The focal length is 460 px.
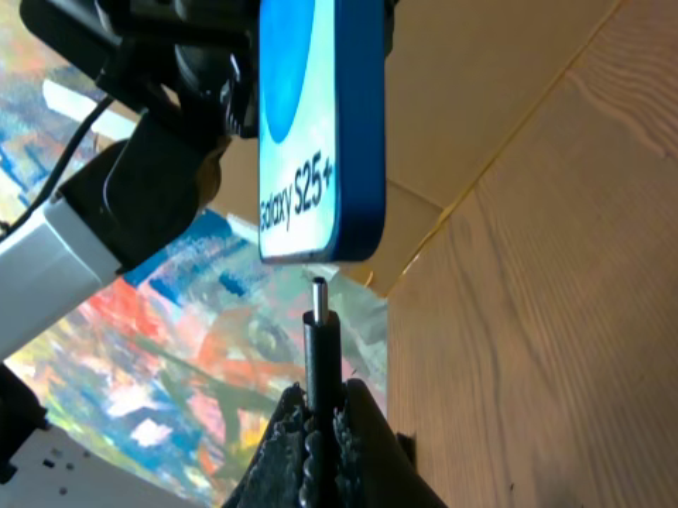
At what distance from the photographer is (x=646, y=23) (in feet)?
1.753

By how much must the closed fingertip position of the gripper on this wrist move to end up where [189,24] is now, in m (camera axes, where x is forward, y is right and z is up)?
(0.054, -0.044, 0.111)

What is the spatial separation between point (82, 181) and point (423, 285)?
597mm

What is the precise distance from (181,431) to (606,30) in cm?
124.5

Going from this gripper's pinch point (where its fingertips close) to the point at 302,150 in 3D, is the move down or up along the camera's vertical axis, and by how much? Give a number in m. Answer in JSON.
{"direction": "up", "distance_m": 0.053}

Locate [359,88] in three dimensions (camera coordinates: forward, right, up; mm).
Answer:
(67, 3, 24)

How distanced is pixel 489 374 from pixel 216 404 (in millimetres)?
840

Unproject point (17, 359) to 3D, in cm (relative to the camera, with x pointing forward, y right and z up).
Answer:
(113.1, -83.2, -27.3)

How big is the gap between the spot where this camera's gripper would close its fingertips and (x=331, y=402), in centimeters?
1.3

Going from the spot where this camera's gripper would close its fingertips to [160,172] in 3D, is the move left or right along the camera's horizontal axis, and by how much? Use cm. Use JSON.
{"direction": "left", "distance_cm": 8.3}

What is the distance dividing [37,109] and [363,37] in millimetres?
918

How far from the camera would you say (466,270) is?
639 millimetres

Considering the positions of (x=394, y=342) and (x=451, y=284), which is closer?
(x=451, y=284)

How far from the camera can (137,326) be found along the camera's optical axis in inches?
40.23

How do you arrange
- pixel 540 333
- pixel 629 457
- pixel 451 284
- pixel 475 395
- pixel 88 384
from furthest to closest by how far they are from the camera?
pixel 88 384, pixel 451 284, pixel 475 395, pixel 540 333, pixel 629 457

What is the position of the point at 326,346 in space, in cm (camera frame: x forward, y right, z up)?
(8.6, -0.2, -1.7)

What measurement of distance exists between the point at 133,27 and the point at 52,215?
0.409ft

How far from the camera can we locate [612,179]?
458 millimetres

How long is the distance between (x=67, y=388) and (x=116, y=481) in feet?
3.350

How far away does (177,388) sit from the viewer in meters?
1.120

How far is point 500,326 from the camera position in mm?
504

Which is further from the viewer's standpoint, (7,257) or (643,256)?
(643,256)

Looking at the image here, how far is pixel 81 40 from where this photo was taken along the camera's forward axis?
0.716 feet

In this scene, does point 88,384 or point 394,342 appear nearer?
point 394,342

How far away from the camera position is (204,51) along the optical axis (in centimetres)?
18.1

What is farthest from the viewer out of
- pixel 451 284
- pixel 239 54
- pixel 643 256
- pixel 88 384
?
pixel 88 384

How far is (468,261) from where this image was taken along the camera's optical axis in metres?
0.647
